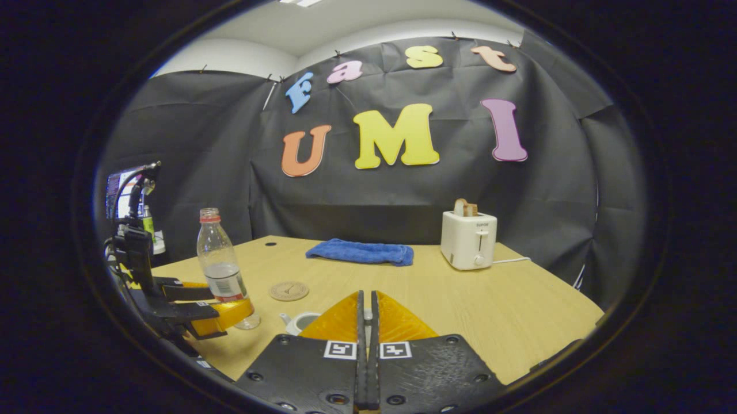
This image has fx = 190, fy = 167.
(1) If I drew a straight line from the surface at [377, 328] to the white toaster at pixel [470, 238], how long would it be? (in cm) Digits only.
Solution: 42.6
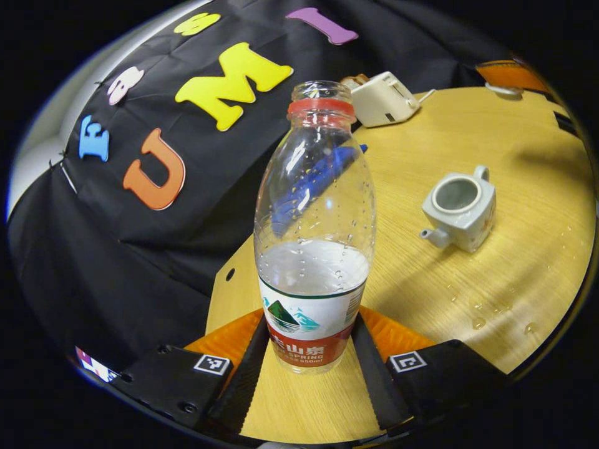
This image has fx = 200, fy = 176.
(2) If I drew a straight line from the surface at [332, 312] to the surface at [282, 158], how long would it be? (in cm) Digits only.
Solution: 8.7
